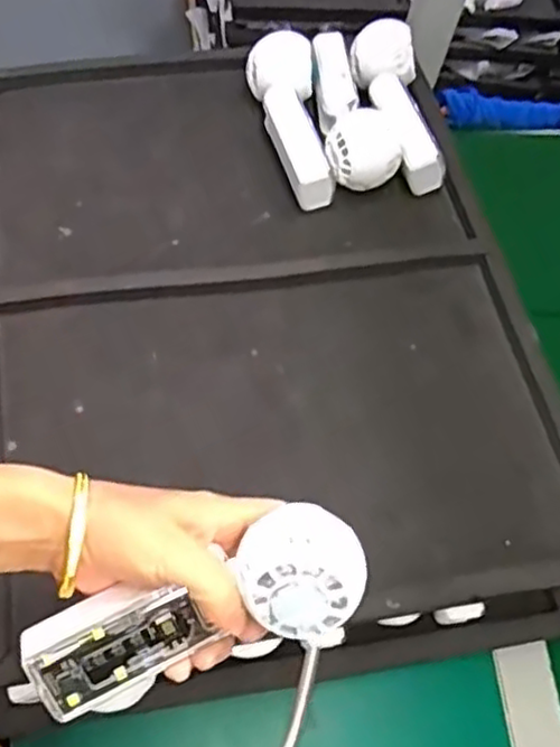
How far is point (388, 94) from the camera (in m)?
0.633
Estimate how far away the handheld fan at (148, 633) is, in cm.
37.6
